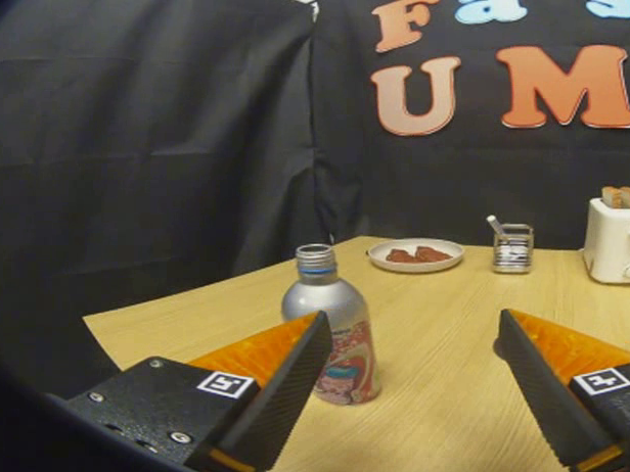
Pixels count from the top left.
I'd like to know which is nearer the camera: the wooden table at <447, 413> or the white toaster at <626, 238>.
the wooden table

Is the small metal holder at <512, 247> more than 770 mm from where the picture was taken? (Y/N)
N

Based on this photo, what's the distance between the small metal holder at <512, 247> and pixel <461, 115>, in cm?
about 58.4 cm

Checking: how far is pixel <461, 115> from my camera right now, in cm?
about 90.9 cm

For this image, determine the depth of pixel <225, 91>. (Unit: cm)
about 113.0 cm

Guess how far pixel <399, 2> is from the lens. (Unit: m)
about 0.954 m

